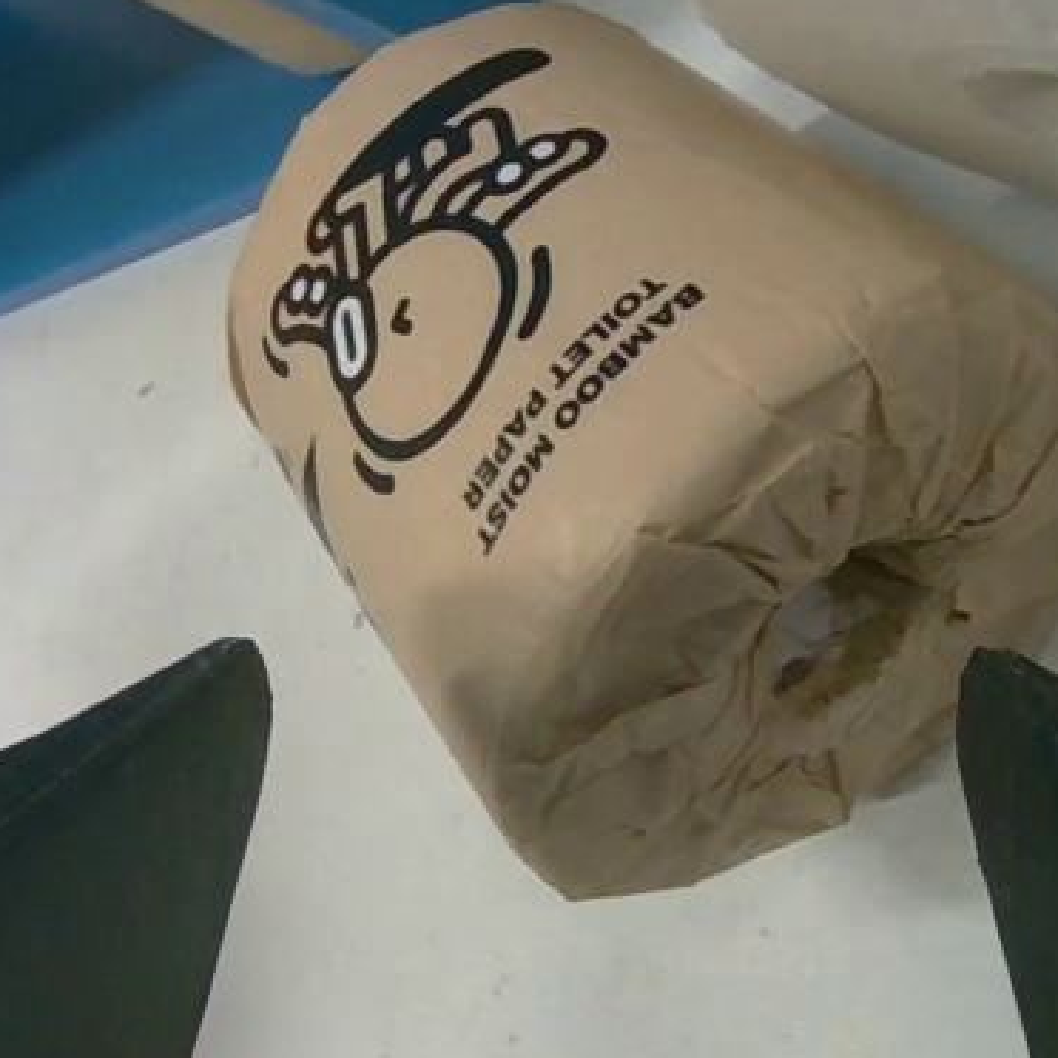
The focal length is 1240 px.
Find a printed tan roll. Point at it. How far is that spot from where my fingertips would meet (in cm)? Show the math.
Where the fingertips would meet: pixel (611, 667), depth ≈ 14.9 cm
Printed tan roll: pixel (675, 410), depth ≈ 13.9 cm
Forward = object depth - fingertip depth = 13.9 - 14.9 = -1.0 cm
Right of the fingertips ≈ 0.7 cm
Down from the fingertips ≈ -3.0 cm
Distance = √(forward² + right² + down²) = √((-1.0)² + 0.7² + (-3.0)²) = 3.2 cm
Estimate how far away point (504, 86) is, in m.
0.18
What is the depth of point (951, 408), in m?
0.15
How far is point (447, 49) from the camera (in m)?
0.20
